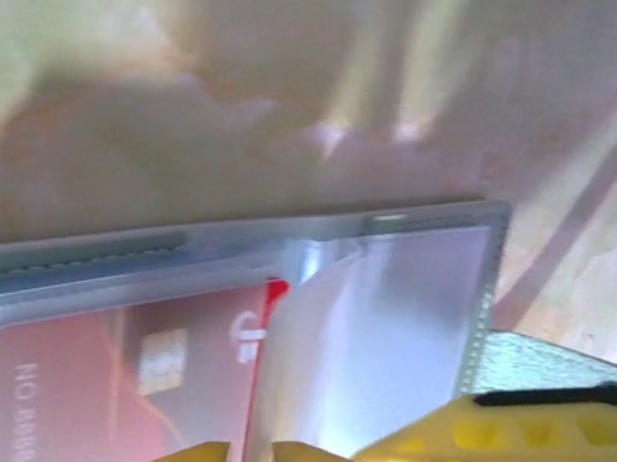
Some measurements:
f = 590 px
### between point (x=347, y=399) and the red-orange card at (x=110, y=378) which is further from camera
Point (x=347, y=399)

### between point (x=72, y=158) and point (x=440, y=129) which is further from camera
Point (x=440, y=129)

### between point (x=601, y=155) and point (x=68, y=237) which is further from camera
Point (x=601, y=155)

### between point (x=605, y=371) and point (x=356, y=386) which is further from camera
Point (x=605, y=371)

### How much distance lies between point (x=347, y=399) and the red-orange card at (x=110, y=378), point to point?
Around 6.4 centimeters

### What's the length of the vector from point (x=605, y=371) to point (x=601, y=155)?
Around 7.1 centimeters

